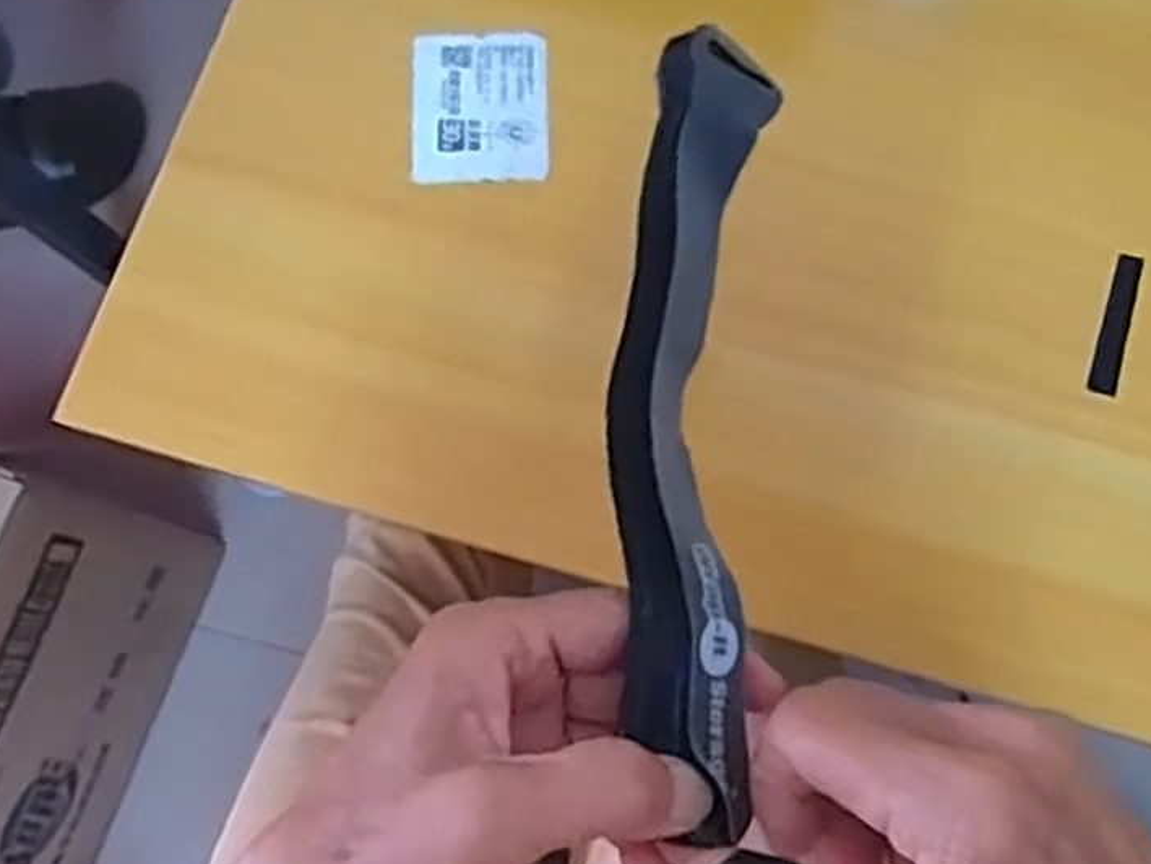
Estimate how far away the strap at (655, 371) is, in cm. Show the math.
Edges: (717, 28), (686, 844)
Real size ≈ 19.3 cm
Size in pixels = sqrt((717 - 686)^2 + (844 - 28)^2) = 817 px
Focal length ≈ 1110 px
Depth = focal length * real size / size in pixels = 1110 * 19.3 / 817 = 26.2 cm
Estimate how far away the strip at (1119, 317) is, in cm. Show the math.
Edges: (1129, 255), (1099, 394)
Real size ≈ 5.1 cm
Size in pixels = sqrt((1129 - 1099)^2 + (394 - 255)^2) = 142 px
Depth = focal length * real size / size in pixels = 1110 * 5.1 / 142 = 39.9 cm
